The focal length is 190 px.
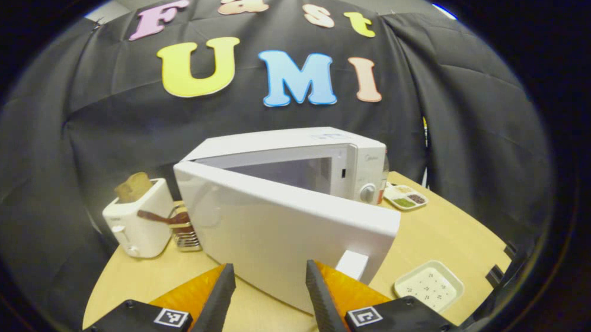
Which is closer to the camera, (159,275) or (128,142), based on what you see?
(159,275)

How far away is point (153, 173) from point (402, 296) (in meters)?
0.95

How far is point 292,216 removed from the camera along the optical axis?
0.18 meters

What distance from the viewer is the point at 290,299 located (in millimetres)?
239

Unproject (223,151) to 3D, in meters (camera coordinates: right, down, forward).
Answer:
(-0.147, -0.036, 0.371)

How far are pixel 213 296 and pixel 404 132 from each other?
4.179 feet

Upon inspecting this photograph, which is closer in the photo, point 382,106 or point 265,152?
point 265,152

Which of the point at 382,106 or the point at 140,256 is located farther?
the point at 382,106

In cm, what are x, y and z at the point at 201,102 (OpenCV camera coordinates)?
(-37.2, -31.0, 67.4)

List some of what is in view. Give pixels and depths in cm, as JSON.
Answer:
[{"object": "door", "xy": [287, 229], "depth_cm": 18.7}, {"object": "microwave", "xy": [303, 158], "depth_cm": 39.0}]

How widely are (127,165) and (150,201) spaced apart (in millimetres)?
400

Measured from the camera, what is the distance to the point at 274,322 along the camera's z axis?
0.22 m

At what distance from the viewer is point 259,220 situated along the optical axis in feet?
0.68

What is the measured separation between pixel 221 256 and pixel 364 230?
311 millimetres

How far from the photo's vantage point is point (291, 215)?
7.00 inches

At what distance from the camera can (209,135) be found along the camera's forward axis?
72.3cm

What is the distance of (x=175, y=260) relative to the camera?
353 millimetres

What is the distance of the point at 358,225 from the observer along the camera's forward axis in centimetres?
14.3
